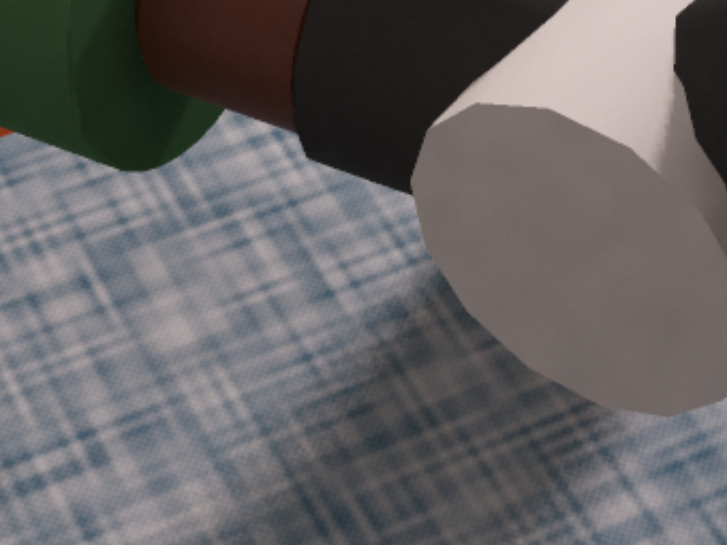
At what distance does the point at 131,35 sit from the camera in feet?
1.49

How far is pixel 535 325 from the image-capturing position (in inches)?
16.70

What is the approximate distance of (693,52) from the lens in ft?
1.26

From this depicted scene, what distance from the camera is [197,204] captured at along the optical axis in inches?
21.58

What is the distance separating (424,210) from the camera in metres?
0.42

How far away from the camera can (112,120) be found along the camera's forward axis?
0.46 metres
